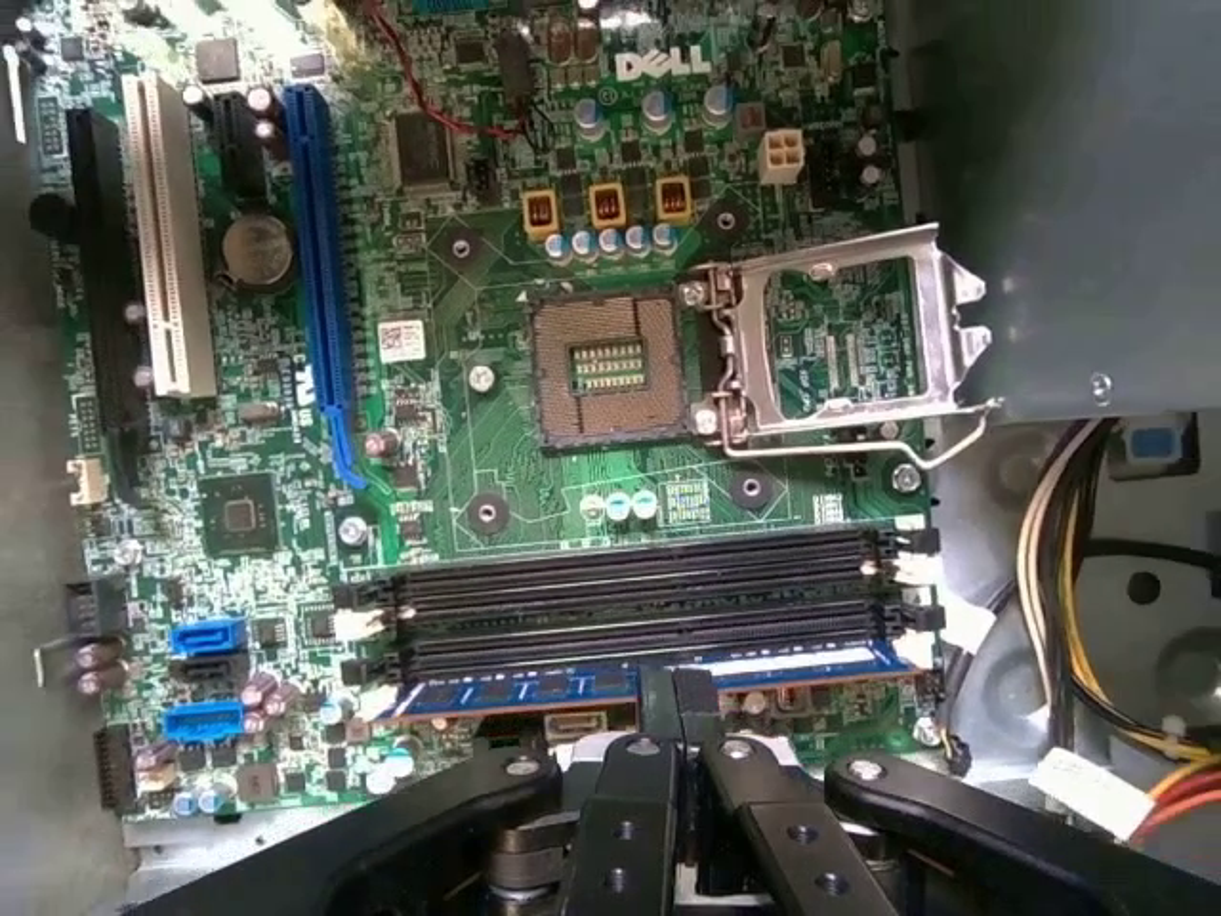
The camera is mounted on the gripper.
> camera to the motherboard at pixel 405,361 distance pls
214 millimetres
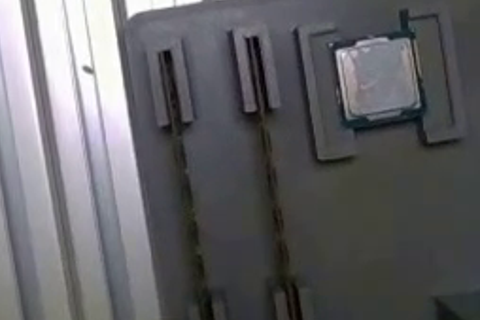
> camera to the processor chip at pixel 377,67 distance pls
313 millimetres
